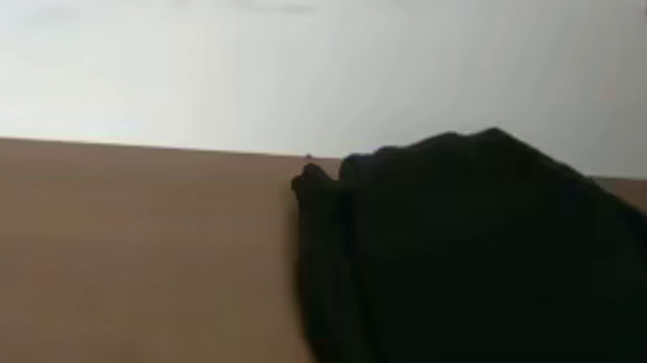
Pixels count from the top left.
the point at x=245, y=62 further than 26 cm from cam
Yes or no?

yes

Let me know the depth of the point at x=218, y=16.

The point at x=218, y=16 is at a depth of 59.1 cm.

For my depth test, please say which of the point at x=460, y=6 and the point at x=97, y=300 is the farther object.

Checking the point at x=460, y=6 against the point at x=97, y=300, the farther from the camera turns out to be the point at x=460, y=6.

How far is the point at x=196, y=265 from where the picture was taken?

By my estimate, the point at x=196, y=265 is 47.6 cm from the camera.

How much distance separates the camera from the point at x=302, y=77?

The range from the camera to the point at x=302, y=77 is 62.3 cm.

Distance of the point at x=62, y=13 from the lens?

The distance from the camera to the point at x=62, y=13 is 56.9 cm.

